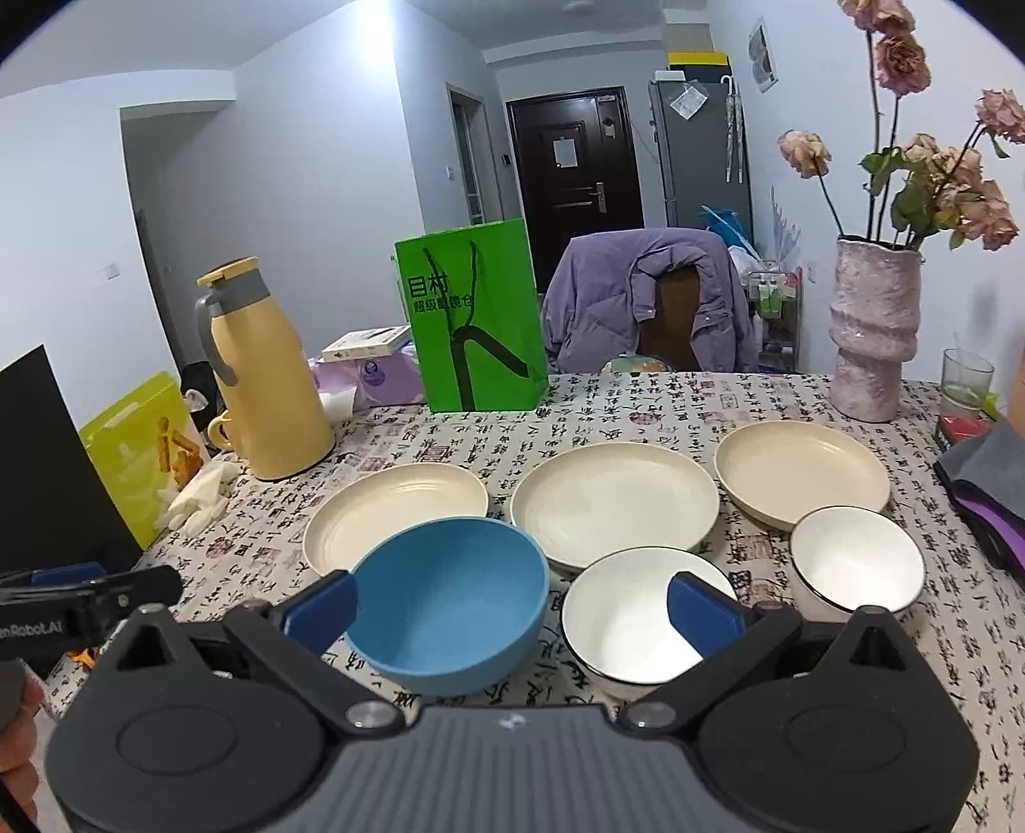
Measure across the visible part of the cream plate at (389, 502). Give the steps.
Real size ~ 20.7 cm
Edge pixels: (303, 545), (475, 475)
Apparent size = sqrt((475 - 303)**2 + (545 - 475)**2) = 186 px
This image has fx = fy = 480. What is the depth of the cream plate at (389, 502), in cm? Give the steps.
Distance from the camera = focal length * real size / apparent size = 480 * 20.7 / 186 = 53.4 cm
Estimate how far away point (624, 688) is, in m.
0.255
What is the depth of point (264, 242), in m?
2.938
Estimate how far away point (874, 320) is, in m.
0.455
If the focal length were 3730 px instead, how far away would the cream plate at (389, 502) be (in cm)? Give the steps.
Distance from the camera = focal length * real size / apparent size = 3730 * 20.7 / 186 = 415.1 cm
